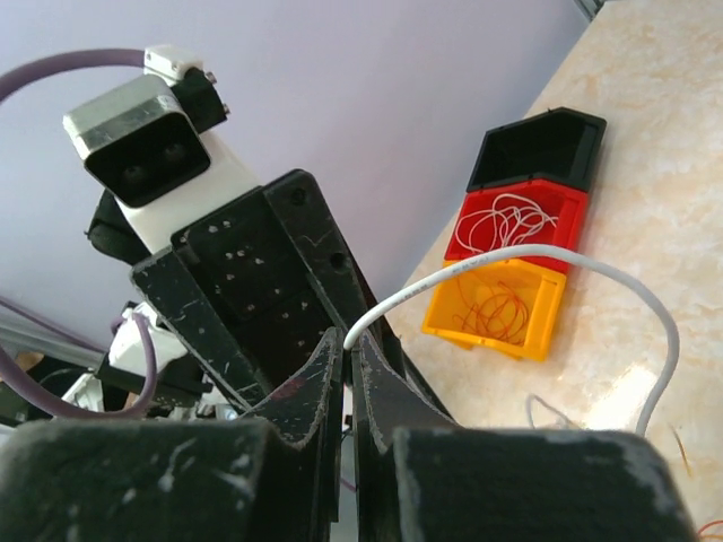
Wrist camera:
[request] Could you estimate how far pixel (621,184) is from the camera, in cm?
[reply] 59.6 cm
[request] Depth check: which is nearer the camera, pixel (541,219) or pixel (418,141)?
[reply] Pixel (541,219)
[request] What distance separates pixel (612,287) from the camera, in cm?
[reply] 54.7 cm
